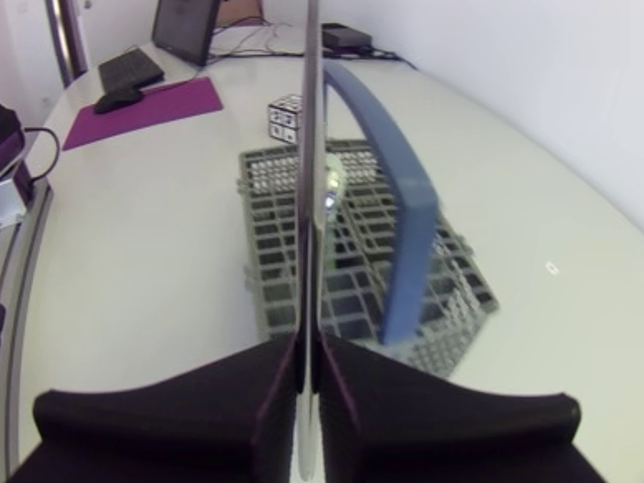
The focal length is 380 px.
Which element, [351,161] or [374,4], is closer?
[351,161]

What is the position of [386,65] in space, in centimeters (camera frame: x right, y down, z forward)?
(18.2, -49.1, 95.9)

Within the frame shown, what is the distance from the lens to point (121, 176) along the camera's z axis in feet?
1.760

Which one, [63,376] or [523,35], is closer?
[63,376]

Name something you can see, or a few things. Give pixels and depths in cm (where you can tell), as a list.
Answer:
- utensil (315, 129)
- basket (270, 278): 23.8 cm

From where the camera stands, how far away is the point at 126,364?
30.4cm

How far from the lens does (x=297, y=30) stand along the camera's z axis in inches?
51.29

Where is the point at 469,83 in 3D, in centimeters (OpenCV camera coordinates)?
(35.4, -37.7, 79.6)

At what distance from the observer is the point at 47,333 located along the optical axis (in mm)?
318

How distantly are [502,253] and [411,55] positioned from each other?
2.486ft

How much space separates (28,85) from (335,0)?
2335 millimetres

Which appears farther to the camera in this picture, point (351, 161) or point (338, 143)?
point (338, 143)

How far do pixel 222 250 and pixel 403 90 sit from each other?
0.618 metres

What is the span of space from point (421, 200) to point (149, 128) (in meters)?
0.668

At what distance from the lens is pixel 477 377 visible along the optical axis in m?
0.305

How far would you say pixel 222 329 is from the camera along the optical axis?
341 mm

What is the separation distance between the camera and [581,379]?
0.293m

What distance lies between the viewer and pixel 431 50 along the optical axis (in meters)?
0.875
